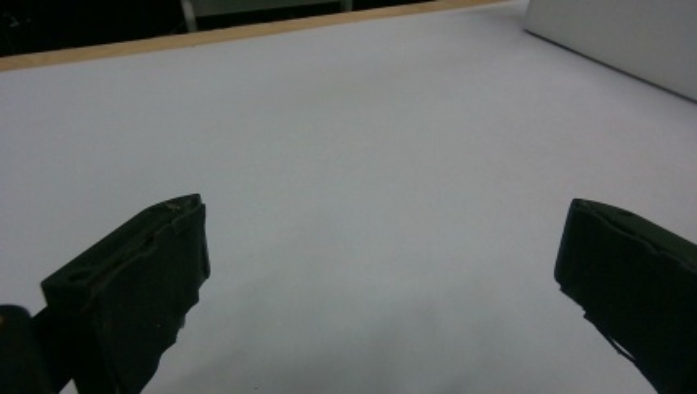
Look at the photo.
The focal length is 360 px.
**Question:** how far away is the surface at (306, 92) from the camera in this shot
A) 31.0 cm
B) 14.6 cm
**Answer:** A)

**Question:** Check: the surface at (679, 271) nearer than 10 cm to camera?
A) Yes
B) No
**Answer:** A)

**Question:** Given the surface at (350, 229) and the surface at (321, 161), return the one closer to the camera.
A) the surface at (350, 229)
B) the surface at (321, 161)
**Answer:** A)

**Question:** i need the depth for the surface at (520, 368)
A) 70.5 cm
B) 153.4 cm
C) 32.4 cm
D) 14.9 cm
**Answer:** D)

